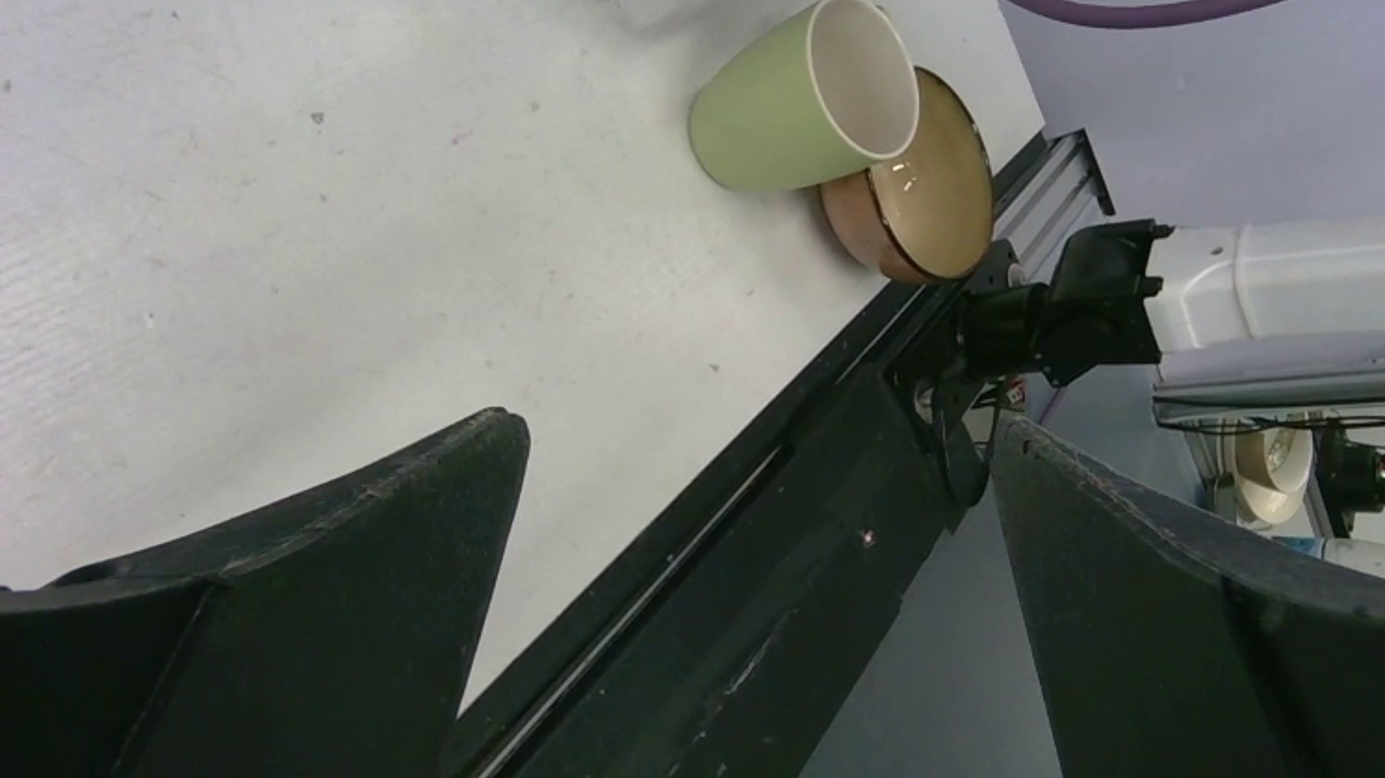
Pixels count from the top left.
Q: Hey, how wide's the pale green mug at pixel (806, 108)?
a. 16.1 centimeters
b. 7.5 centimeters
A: b
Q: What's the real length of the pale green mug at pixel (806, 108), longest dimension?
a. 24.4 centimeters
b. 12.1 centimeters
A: b
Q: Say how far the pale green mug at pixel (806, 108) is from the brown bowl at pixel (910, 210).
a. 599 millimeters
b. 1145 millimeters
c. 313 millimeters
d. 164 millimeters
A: d
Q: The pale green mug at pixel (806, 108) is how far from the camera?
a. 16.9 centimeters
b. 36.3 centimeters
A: b
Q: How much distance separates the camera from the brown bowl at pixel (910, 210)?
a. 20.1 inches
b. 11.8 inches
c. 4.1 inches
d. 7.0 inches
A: a
